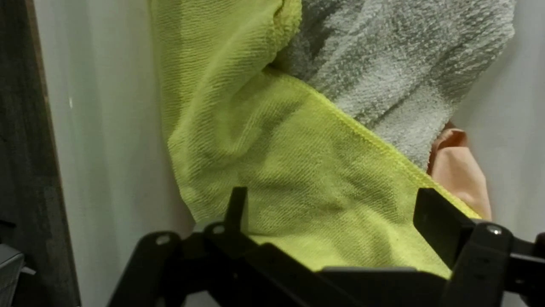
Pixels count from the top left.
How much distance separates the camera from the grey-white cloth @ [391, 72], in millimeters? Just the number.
174
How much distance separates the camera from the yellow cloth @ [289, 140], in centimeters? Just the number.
17.9
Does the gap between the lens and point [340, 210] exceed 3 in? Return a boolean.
true
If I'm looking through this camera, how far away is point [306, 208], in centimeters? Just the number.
19.3
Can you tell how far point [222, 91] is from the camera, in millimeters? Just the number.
167
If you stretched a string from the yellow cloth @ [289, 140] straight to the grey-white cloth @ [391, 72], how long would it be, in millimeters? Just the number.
68
